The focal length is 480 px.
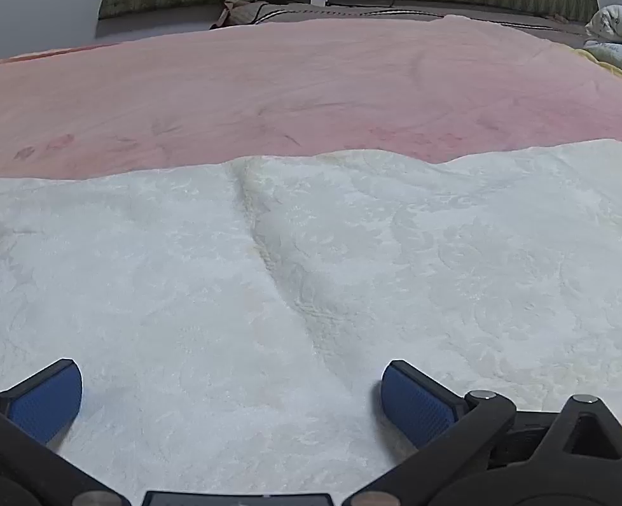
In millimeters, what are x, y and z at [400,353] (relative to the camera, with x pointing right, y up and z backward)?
(29, -32, -146)

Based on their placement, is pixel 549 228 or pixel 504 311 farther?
pixel 549 228

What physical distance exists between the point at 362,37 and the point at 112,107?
39.5 centimetres

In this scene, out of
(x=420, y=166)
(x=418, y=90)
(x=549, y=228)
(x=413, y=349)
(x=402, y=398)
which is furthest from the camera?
(x=418, y=90)

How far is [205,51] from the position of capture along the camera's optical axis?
54.0 centimetres

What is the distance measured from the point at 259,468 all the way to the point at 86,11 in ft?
4.995

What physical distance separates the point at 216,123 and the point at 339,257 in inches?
8.36

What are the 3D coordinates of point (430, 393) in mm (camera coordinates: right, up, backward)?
(31, -35, -112)

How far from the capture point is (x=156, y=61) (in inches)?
20.23

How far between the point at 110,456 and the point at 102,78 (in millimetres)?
459

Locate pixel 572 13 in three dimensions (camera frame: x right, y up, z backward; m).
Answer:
(1.266, 1.093, -1.745)

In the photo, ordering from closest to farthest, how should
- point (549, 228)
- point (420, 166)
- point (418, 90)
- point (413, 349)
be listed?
point (413, 349)
point (549, 228)
point (420, 166)
point (418, 90)

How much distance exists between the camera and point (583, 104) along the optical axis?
454mm

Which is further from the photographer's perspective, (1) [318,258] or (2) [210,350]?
(1) [318,258]

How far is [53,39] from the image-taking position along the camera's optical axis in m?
1.216

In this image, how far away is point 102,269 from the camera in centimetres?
17.3

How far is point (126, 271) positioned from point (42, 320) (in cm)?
3.9

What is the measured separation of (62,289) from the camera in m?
0.163

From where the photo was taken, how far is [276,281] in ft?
0.562

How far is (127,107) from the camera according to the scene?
1.247 ft

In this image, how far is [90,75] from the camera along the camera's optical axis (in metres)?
0.472

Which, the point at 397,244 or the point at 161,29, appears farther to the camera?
the point at 161,29

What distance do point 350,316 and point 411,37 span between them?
624 mm
